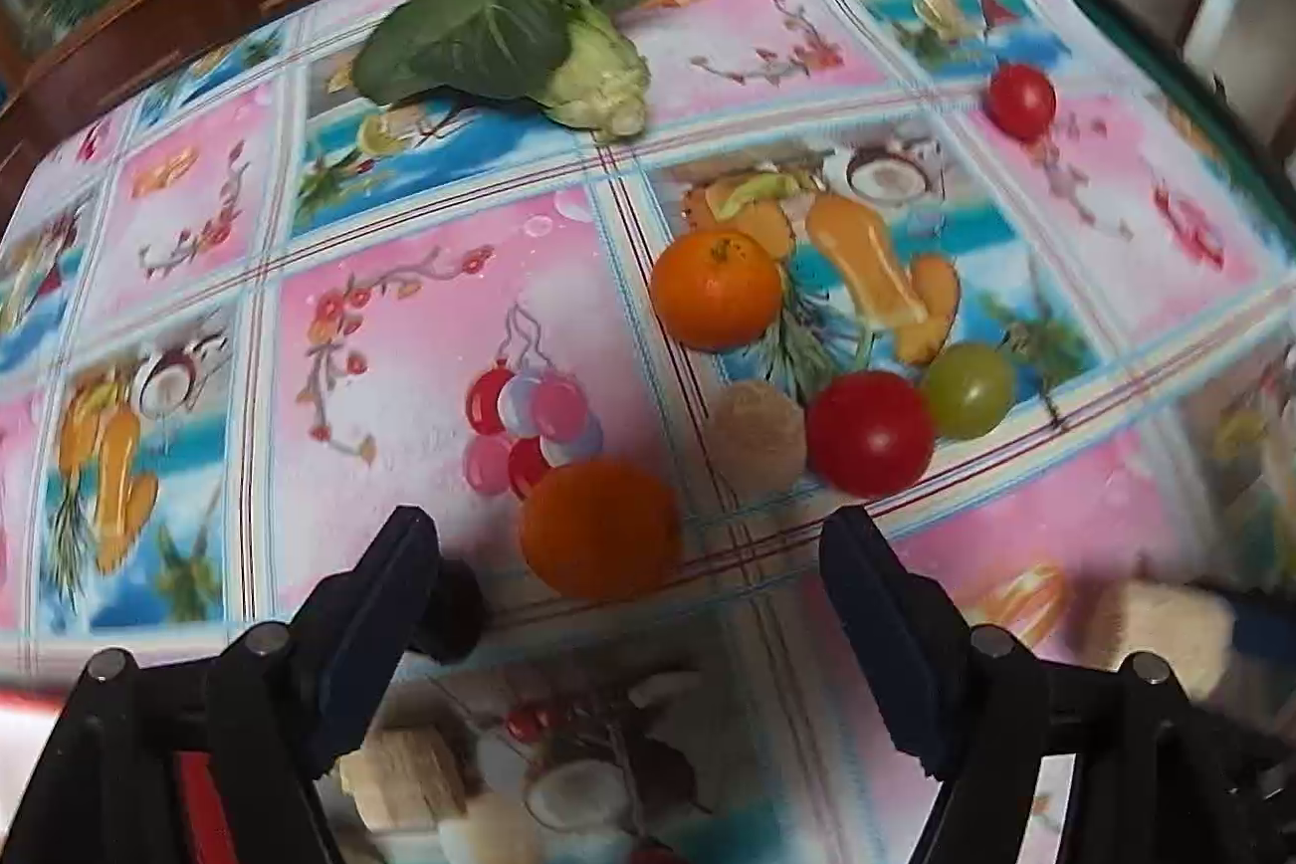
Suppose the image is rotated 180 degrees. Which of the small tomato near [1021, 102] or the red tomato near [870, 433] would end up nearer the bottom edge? The small tomato
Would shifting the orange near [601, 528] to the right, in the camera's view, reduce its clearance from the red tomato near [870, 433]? Yes
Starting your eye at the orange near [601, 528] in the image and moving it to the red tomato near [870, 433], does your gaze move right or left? Right
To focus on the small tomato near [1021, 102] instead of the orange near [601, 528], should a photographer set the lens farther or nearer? Farther
